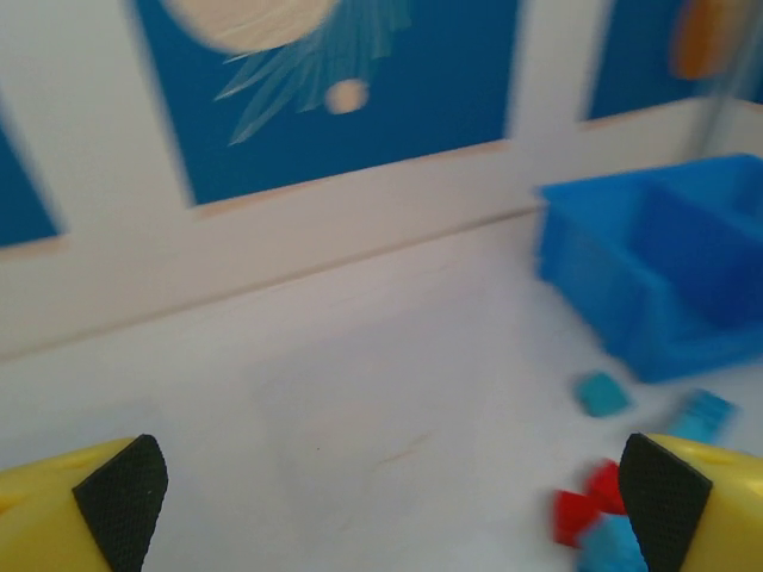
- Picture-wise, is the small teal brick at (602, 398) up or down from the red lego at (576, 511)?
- Up.
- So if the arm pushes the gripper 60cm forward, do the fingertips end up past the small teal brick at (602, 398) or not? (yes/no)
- Yes.
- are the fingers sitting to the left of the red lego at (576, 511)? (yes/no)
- Yes.
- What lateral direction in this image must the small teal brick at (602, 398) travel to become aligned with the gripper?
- Left.
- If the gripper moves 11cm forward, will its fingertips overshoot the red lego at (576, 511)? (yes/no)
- No.
